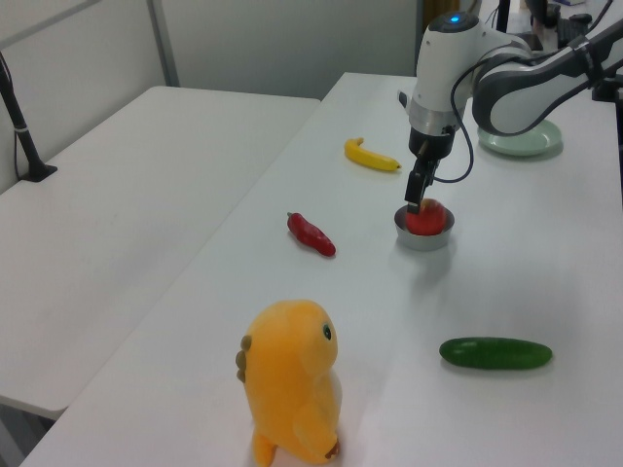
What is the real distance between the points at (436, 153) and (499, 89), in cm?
19.7
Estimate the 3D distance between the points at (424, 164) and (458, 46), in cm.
22.2
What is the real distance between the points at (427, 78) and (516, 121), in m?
0.15
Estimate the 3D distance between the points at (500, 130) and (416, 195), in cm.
22.5
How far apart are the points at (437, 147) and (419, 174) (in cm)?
5.4
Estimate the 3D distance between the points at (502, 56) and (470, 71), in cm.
5.4
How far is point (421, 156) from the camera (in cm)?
101.2
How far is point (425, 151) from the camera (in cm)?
100.1
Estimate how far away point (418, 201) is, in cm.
103.3
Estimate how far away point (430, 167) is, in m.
1.04
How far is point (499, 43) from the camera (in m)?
0.88
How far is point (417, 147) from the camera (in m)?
1.01
